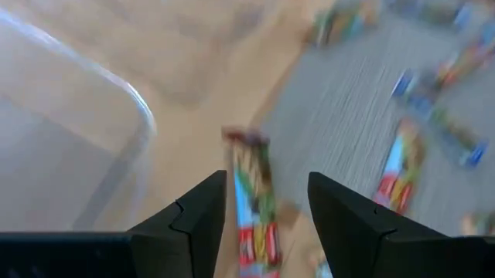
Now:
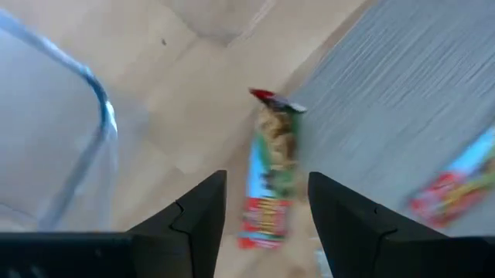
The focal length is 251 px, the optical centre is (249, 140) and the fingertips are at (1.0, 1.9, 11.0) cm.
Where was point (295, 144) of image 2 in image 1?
[268, 172]
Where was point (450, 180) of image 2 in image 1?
[389, 180]
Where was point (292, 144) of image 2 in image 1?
[266, 172]
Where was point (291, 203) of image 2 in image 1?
[277, 226]
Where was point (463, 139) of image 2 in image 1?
[384, 147]
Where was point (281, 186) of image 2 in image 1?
[267, 210]
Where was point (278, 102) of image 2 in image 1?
[247, 139]
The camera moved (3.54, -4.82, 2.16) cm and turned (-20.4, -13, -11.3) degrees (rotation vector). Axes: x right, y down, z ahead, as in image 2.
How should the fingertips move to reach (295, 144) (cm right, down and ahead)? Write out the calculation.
In image 1: (268, 172)
Lens distortion: small
Without the rotation = (268, 172) rotated by (20.4, 13, 11.3) degrees = (330, 90)
Parallax in y = 90 - 144 = -54 px
Pixels from centre = 90 - 140 = -50 px
Depth = (focal length * move down - pixels from centre * move ahead) / parallax = (251 * (-4.82) - (-50) * 2.16) / (-54) = (-1209.82 - (-108)) / (-54) = -1101.82 / (-54) = 20.4 cm
Right of the camera = (x - centre x) * depth / focal length = (295 - 249) * 20.4 / 251 = 3.7 cm
Down from the camera = (y - centre y) * depth / focal length = (144 - 140) * 20.4 / 251 = 0.3 cm
Offset = (right, down, depth) - fingertips = (3.7, 0.3, 20.4) - (1.0, 1.9, 11.0) = (2.7, -1.6, 9.4) cm
Between the fingers? no
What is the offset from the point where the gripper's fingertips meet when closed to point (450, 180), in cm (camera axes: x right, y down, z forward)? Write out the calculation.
In image 1: (389, 180)
Lens distortion: small
Without the rotation = (389, 180) rotated by (20.4, 13, 11.3) degrees = (469, 126)
Parallax in y = 126 - 180 = -54 px
Pixels from centre = 126 - 140 = -14 px
Depth = (focal length * move down - pixels from centre * move ahead) / parallax = (251 * (-4.82) - (-14) * 2.16) / (-54) = (-1209.82 - (-30.24)) / (-54) = -1179.58 / (-54) = 21.8 cm
Right of the camera ≈ 17.7 cm
Down from the camera ≈ 3.5 cm
Offset = (right, down, depth) - fingertips = (17.7, 3.5, 21.8) - (1.0, 1.9, 11.0) = (16.7, 1.6, 10.8) cm
Between the fingers? no
